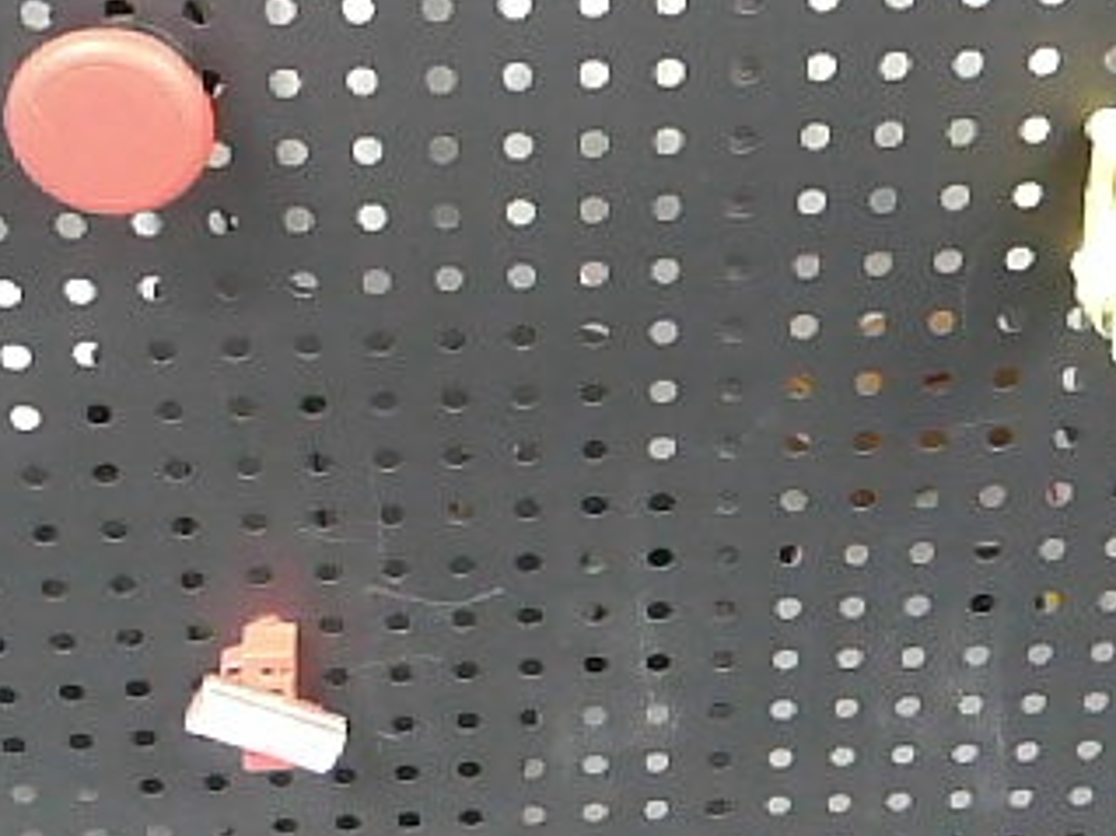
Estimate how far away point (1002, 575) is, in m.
0.418
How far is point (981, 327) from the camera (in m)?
0.389
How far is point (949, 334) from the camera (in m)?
0.389
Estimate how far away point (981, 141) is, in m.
0.368
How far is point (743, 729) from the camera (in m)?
0.437
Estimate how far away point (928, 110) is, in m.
0.364
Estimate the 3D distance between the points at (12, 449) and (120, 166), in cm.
9.2
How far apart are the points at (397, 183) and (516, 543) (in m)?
0.097
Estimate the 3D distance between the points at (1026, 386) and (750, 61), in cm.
10.5
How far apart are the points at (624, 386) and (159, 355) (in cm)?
10.4
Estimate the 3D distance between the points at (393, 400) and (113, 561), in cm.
7.9
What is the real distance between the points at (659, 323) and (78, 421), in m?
0.131
